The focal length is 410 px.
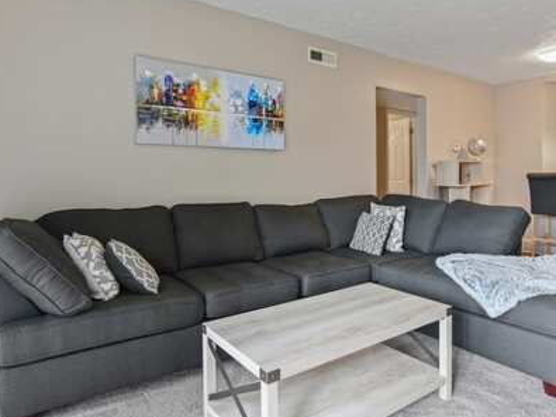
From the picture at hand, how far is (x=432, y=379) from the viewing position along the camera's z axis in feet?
6.37

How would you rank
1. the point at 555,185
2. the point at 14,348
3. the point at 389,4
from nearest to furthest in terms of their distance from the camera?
the point at 14,348 → the point at 389,4 → the point at 555,185

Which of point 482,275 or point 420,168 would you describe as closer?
point 482,275

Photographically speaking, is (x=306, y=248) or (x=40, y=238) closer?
(x=40, y=238)

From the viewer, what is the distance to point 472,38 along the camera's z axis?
392 centimetres

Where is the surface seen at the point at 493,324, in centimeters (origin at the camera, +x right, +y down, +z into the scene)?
(120, 64, 227)

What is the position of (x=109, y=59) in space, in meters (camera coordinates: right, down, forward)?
(-1.14, -1.02, 2.82)

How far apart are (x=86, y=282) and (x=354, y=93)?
125 inches

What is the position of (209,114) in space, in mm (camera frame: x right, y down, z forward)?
(-534, -740, 3238)

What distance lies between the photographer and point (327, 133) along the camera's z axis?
4.06 metres

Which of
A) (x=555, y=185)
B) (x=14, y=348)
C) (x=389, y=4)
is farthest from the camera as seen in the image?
(x=555, y=185)

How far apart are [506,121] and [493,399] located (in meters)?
4.88

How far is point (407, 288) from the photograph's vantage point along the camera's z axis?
278 cm

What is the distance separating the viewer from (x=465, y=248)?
3126mm

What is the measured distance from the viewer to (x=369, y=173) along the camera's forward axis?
4445 mm

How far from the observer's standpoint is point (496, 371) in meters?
2.27

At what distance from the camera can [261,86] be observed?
11.5 ft

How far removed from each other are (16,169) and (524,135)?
5.87 meters

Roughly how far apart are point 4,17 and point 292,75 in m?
2.17

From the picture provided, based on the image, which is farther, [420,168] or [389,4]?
[420,168]

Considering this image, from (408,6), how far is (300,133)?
1.39 metres

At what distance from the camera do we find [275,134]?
364 centimetres

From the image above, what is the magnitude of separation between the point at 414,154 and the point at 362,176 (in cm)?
140
